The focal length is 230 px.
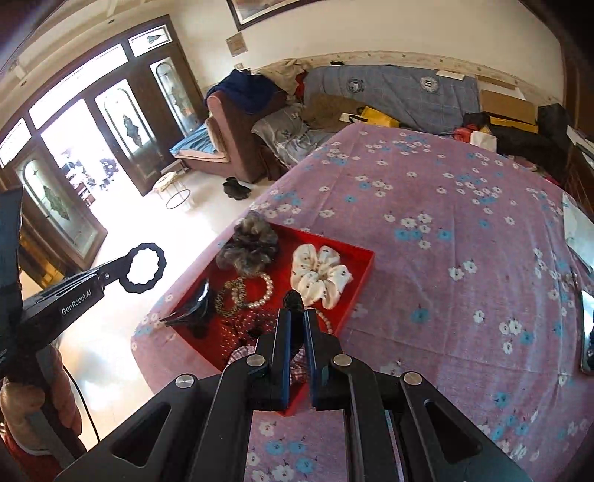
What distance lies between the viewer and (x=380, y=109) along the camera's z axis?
1.301m

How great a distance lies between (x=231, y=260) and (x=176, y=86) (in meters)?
3.721

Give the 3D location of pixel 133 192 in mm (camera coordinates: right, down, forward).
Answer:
(-2560, -1027, 2912)

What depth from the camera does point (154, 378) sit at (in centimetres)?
27.9

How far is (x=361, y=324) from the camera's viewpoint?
276 mm

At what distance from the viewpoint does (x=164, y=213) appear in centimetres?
226.4

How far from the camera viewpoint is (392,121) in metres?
1.177

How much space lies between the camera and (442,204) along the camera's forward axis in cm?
36.2

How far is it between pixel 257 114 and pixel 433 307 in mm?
1883

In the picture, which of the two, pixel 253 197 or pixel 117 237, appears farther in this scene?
pixel 117 237

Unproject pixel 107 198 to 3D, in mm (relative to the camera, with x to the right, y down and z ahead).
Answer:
(-3402, -1060, 3042)

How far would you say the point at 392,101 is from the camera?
121.4cm

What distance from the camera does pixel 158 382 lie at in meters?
0.274

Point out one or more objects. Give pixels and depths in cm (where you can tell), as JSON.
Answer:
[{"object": "red tray", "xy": [366, 260], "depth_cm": 31.4}, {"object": "black wavy ring", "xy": [145, 268]}]

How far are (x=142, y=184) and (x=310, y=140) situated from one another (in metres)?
2.765

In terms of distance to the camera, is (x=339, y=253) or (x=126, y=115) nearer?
(x=339, y=253)

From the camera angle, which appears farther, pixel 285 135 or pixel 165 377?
pixel 285 135

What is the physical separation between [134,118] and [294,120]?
2515mm
